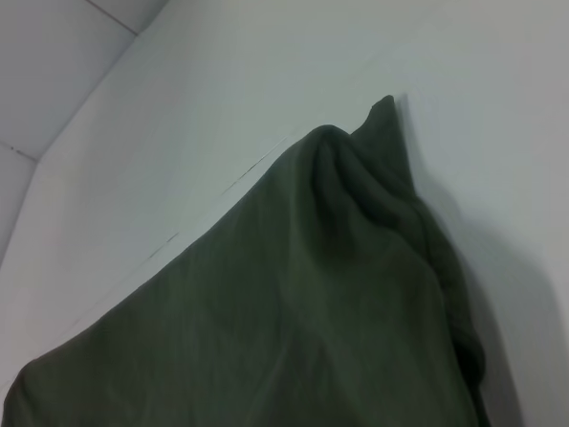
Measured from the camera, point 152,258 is 54.5 cm away.
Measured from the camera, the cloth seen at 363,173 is 31.3 cm away.
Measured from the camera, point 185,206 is 54.1 cm away.
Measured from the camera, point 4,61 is 105.0 cm away.
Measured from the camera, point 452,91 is 32.3 cm away.
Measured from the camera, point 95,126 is 98.3 cm away.
